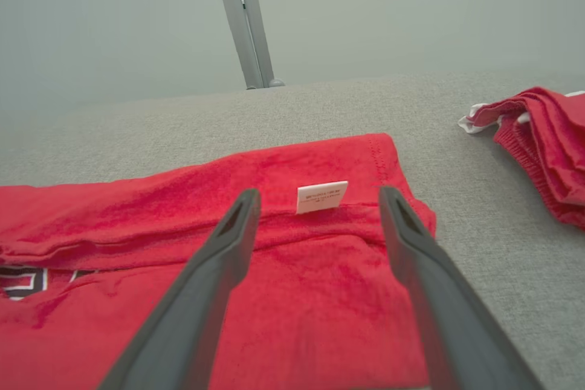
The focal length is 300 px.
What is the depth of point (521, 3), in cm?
61.1
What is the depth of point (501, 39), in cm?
65.7
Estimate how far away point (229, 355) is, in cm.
14.6
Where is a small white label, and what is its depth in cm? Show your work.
Pixel: (322, 197)
Endpoints: (296, 201), (345, 193)
Apparent span = √((345 − 296)² + (201 − 193)²) = 50 px
Real span ≈ 3.0 cm
Depth = focal length × real span / apparent span = 300 × 3.0 / 50 = 18.0 cm
